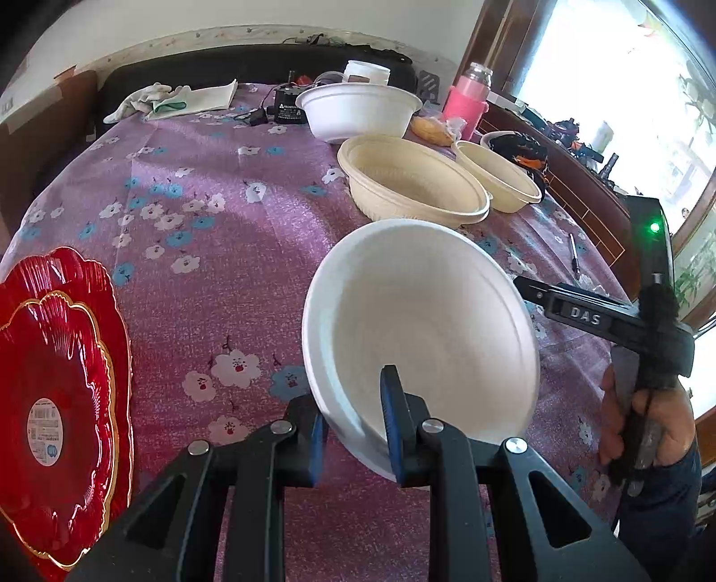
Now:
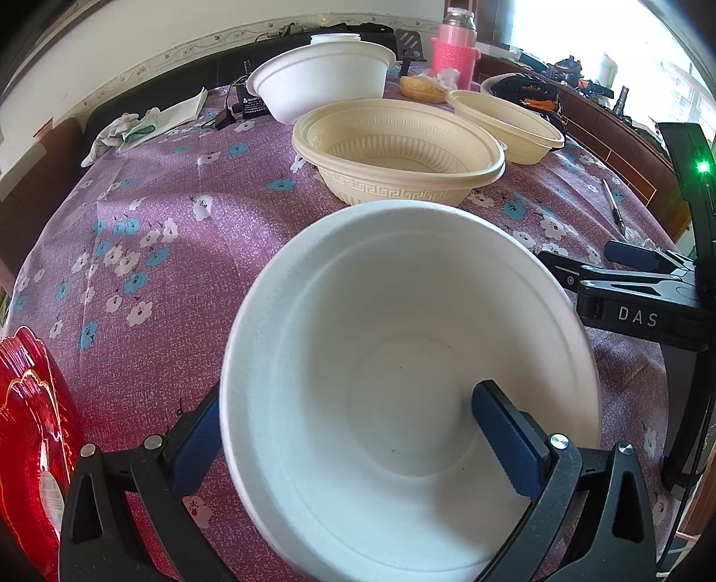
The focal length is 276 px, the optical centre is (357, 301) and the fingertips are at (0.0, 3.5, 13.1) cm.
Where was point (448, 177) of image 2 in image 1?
[445, 212]
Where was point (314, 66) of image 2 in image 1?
[357, 100]
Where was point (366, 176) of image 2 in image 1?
[392, 199]
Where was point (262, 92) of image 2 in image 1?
[307, 108]
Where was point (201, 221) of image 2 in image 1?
[251, 203]
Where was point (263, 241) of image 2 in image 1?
[311, 232]
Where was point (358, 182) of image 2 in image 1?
[387, 203]
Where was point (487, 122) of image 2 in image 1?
[481, 174]
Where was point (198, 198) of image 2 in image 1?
[251, 184]
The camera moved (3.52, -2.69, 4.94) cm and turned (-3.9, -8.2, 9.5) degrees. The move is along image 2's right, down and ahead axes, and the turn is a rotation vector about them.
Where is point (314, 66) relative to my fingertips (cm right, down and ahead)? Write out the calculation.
Same point in image 1: (357, 100)
Lens distortion: too large to triangulate
Estimated depth ≈ 16.3 cm
Right of the camera ≈ -3.5 cm
Down from the camera ≈ -19.4 cm
From the fingertips = (right, down, depth) − fingertips = (-3.5, -19.4, 16.3) − (0.0, 3.5, 13.1) = (-3.5, -22.9, 3.2) cm
If I closed now, would that point be between the fingertips? no
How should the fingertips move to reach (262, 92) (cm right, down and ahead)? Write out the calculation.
Same point in image 1: (307, 108)
Lens distortion: too large to triangulate
Estimated depth ≈ 19.5 cm
Right of the camera ≈ -9.1 cm
Down from the camera ≈ -20.0 cm
From the fingertips = (right, down, depth) − fingertips = (-9.1, -20.0, 19.5) − (0.0, 3.5, 13.1) = (-9.1, -23.5, 6.4) cm
If I closed now, would that point be between the fingertips? no
